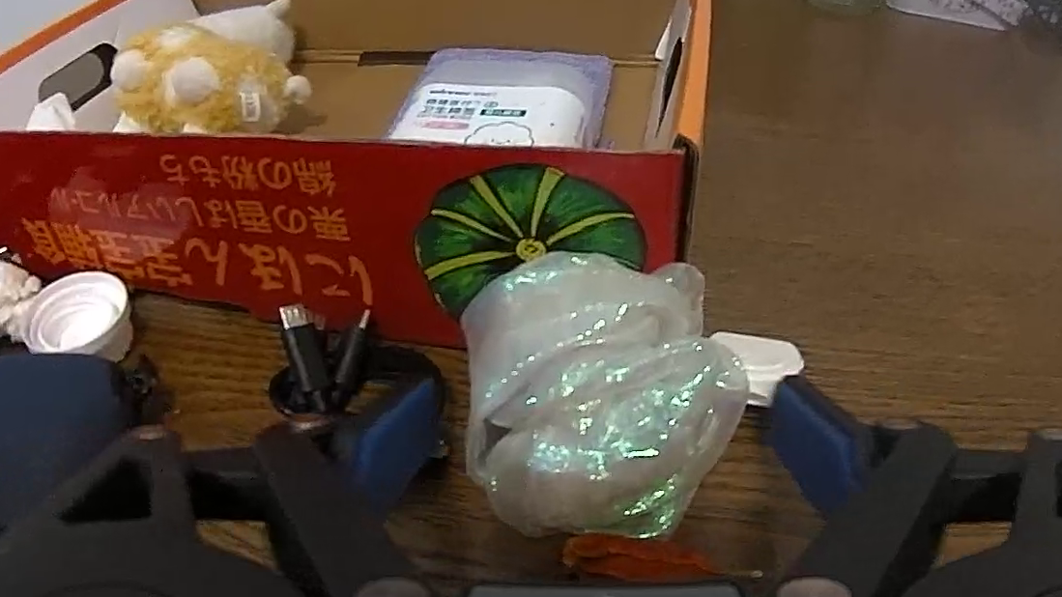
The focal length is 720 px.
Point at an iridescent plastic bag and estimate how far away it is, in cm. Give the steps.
Location: (602, 397)
Edge pixels: (472, 395), (746, 395)
Size in the image = 746 − 472 = 274 px
Actual size ≈ 5.1 cm
Distance = focal length × actual size ÷ size in the image = 720 × 5.1 ÷ 274 = 13.4 cm
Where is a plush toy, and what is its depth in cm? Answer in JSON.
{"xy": [178, 79], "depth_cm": 27.1}
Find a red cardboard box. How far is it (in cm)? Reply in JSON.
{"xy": [333, 218], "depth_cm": 18.2}
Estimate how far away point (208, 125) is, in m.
0.278
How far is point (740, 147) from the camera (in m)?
0.315
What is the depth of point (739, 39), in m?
0.437
